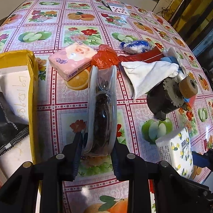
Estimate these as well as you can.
### Say the depth of pixel <102, 38>. Roughly is fine.
Roughly 0.24 metres from the viewpoint.

### What distance separates the yellow-edged box near <32, 88> from the camera? Roughly is fine.
Depth: 0.11 metres.

### Can you tell how far pixel <177, 114> is from the camera? Roughly is fine.
Estimated at 0.23 metres.

### how about pixel <72, 109>, is it farther than 0.4 metres from the camera
No

### quick q: pixel <90, 17> farther from cam than pixel <132, 52>?
Yes

### Give the depth of pixel <126, 46> relative to the camera. Roughly is fine.
0.22 metres from the camera.

